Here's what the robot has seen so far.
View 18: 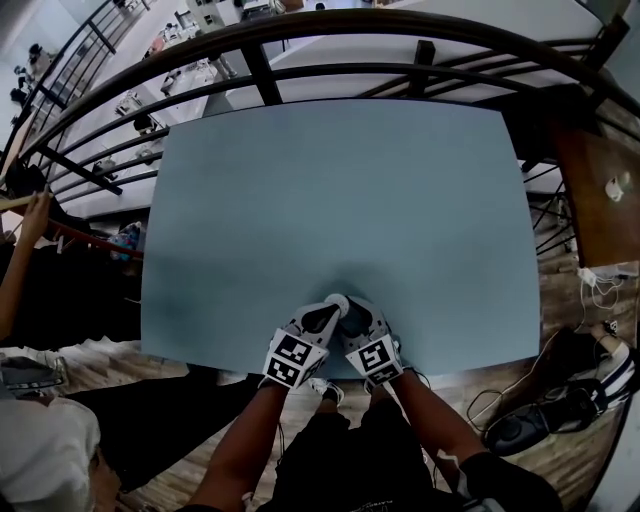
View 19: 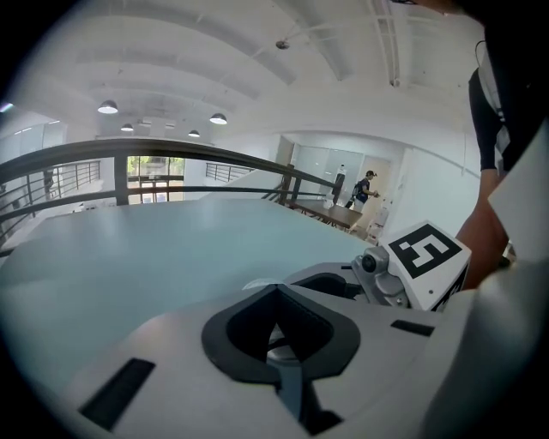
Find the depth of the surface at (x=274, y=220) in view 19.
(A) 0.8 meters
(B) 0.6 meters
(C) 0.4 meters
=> B
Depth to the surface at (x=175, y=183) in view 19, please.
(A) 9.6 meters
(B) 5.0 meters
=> B
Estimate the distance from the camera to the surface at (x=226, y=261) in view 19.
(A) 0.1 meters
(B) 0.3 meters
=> B
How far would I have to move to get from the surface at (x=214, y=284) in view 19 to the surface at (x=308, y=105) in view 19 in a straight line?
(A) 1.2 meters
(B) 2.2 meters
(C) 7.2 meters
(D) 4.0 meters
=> D
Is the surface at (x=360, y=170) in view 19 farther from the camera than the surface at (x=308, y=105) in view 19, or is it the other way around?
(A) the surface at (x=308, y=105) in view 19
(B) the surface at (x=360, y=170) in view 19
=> B
